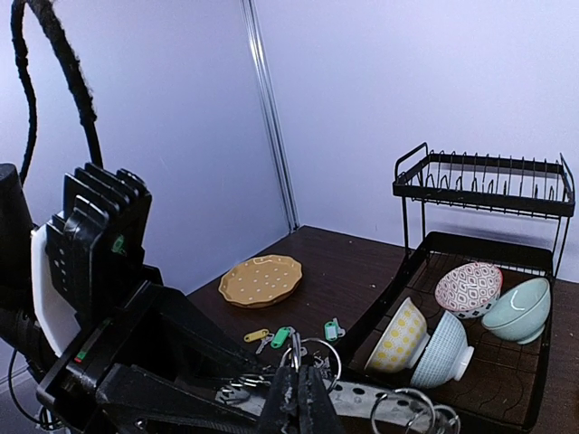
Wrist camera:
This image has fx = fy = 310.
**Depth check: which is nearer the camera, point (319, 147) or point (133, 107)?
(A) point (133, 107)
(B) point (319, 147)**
A

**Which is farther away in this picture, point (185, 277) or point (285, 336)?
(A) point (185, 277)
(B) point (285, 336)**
A

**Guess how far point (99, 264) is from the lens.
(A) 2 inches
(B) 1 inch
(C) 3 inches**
C

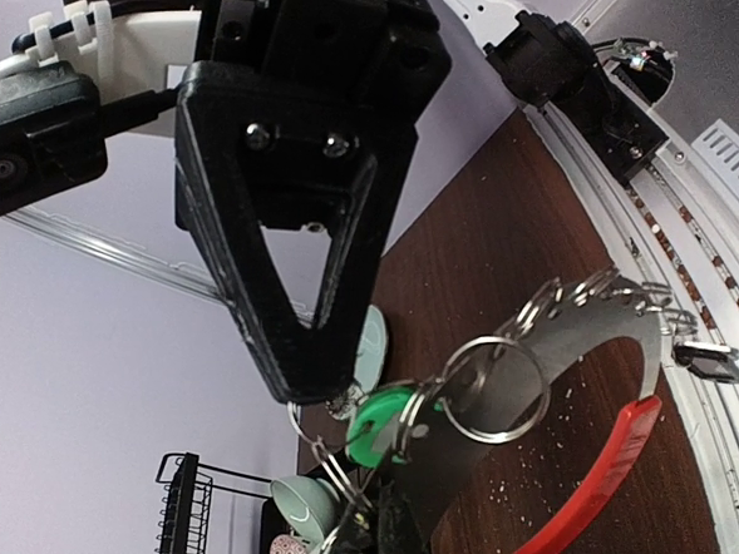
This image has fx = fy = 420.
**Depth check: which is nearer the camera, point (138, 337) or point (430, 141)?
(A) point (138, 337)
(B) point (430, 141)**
B

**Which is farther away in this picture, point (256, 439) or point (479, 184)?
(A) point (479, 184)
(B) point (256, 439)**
B

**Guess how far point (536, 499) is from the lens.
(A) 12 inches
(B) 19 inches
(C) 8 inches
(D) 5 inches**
A

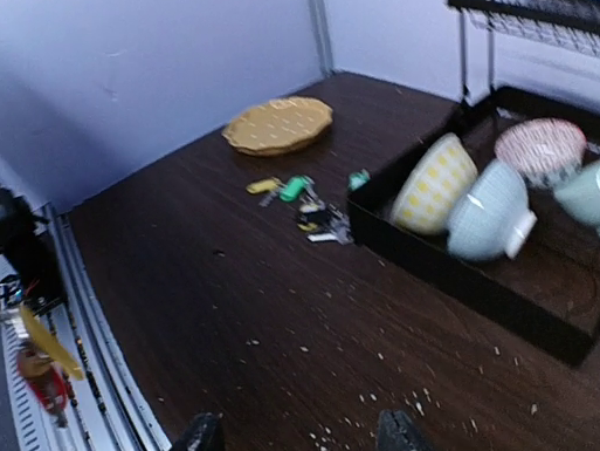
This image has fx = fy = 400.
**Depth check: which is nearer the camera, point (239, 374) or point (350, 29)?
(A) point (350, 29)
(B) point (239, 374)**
B

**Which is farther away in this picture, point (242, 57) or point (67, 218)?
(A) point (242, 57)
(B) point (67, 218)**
A

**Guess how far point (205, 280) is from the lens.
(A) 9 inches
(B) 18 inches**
B

